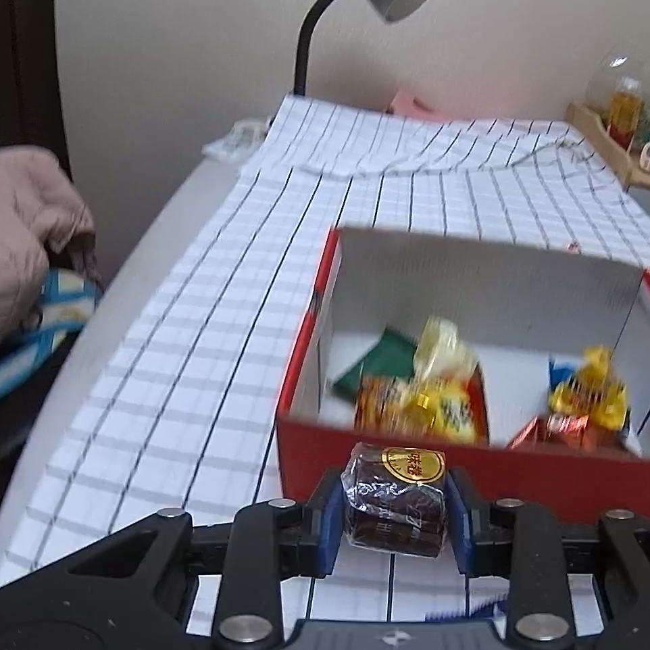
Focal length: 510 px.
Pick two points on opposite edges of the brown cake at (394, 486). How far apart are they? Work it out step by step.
Physical size ≈ 3.2 cm
Opposite edges: (389, 552), (398, 447)
Size in the image = √((398 - 389)² + (552 - 447)²) = 105 px
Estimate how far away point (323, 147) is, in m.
0.834
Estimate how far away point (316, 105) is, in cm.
89.1
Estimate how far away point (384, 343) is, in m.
0.437
